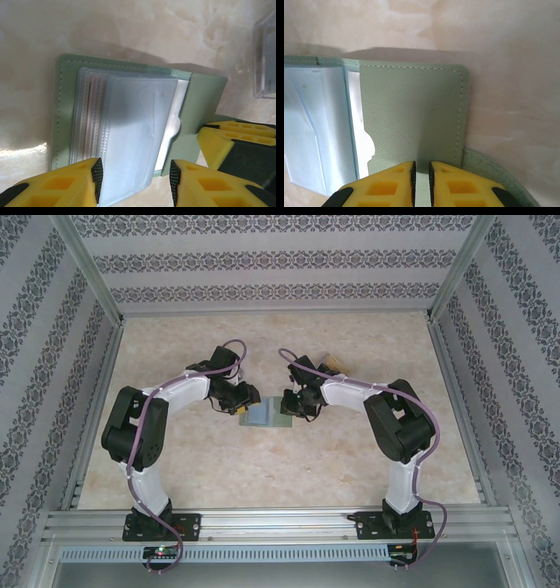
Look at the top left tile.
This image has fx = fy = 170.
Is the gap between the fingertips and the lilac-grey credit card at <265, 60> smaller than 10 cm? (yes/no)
No.
